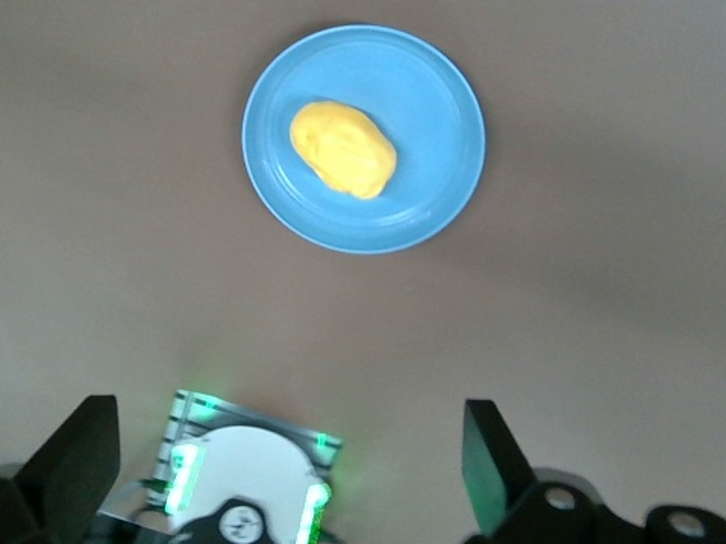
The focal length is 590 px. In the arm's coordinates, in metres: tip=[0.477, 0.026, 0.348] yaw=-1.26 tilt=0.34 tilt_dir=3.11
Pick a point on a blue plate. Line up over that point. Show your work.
Blue plate: pixel (381, 70)
Spot straight below the gripper: (367, 94)
Gap right in the image ≈ 0.011 m
Gap up in the image ≈ 0.020 m
Image right, in the arm's axes = (cos(yaw), sin(yaw)) = (cos(-1.26), sin(-1.26)) = (0.306, -0.952)
Image up, in the arm's axes = (-sin(yaw), cos(yaw)) = (0.952, 0.306)
Move = gap right × image right + gap up × image up = 0.011 × (0.306, -0.952) + 0.020 × (0.952, 0.306) = (0.022, -0.004) m
Goal = tip + move = (0.477, 0.026) + (0.022, -0.004) = (0.499, 0.022) m
Length of the move = √(0.022² + (-0.004)²) = 0.022 m
Lined up before the move (within 0.02 m)? 0.022 ≥ 0.02, so no
